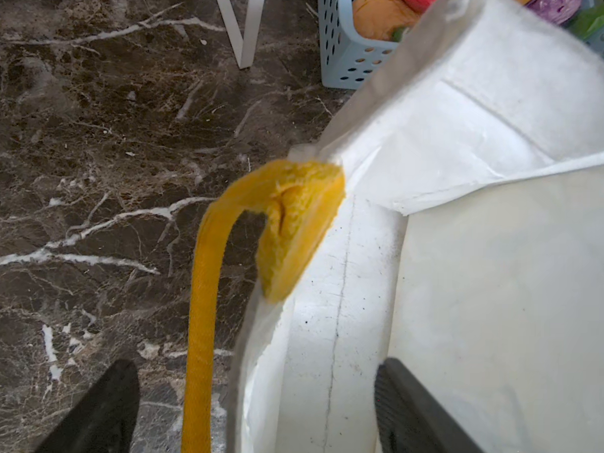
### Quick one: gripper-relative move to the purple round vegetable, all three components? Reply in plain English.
Relative to the jaws and in their own frame, the purple round vegetable is 30.6 centimetres to the right, 9.3 centimetres up and 31.2 centimetres forward.

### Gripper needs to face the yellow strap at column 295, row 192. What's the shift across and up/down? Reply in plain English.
The planar move that aligns the end effector with the yellow strap at column 295, row 192 is 1.1 centimetres to the right and 5.0 centimetres up.

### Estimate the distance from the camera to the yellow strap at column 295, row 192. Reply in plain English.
The yellow strap at column 295, row 192 has a depth from the camera of 8.3 centimetres.

